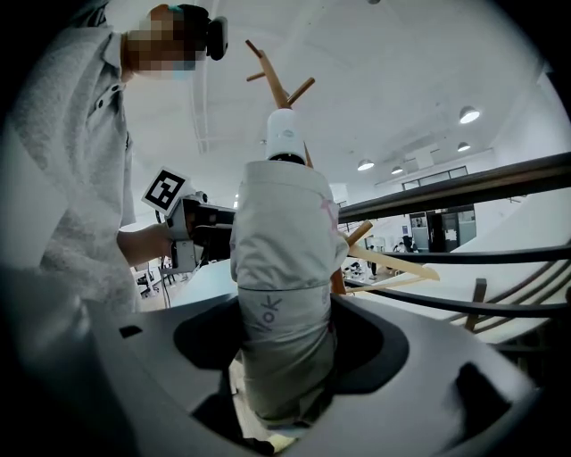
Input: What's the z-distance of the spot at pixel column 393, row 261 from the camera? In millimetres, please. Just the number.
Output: 226
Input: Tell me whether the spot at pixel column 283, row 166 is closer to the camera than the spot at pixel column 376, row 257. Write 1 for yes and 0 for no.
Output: 1
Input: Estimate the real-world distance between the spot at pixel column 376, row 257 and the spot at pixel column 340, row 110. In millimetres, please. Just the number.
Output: 3530
